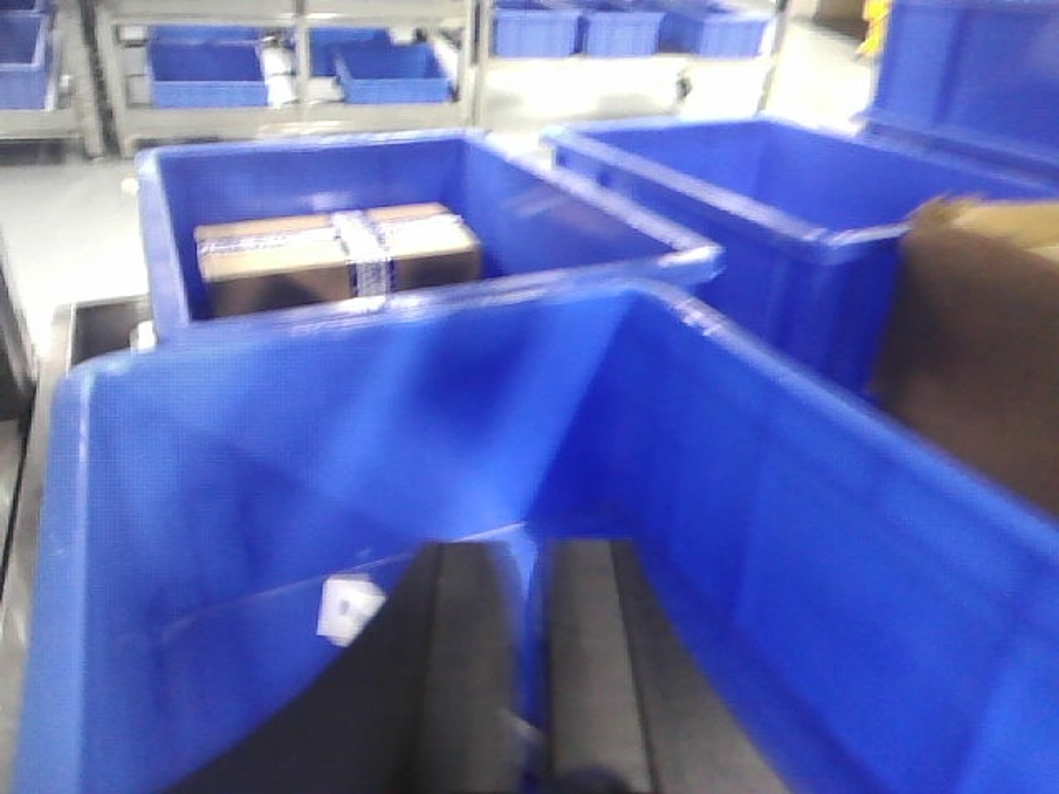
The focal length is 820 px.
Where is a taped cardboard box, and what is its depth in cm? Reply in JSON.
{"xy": [277, 263], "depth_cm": 71.8}
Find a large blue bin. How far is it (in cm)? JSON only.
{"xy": [538, 222], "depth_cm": 73.6}
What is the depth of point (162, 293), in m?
0.47
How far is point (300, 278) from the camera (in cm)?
71.8
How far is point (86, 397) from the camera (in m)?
0.36
